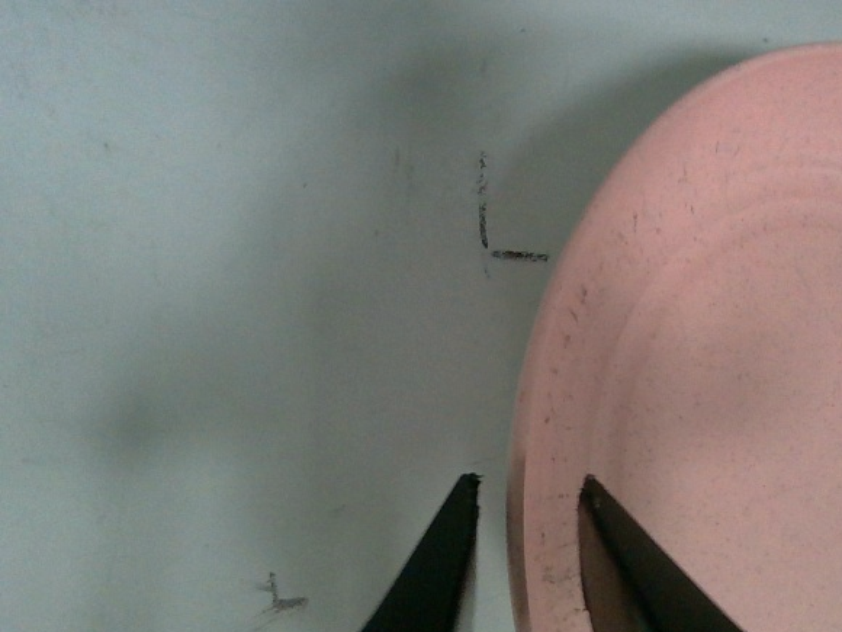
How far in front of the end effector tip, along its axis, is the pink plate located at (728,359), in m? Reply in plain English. For the fingertips to be even with the pink plate located at (728,359), the arm must advance 0.05 m.
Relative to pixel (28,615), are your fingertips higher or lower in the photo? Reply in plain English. In the photo, the fingertips appear higher than pixel (28,615).
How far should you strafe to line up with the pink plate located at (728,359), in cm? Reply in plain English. I need to move sideways to line up with the pink plate located at (728,359), and the move is 6 cm to the right.
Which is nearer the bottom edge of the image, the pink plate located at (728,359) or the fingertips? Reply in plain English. The fingertips are nearer the bottom of the image than the pink plate located at (728,359).
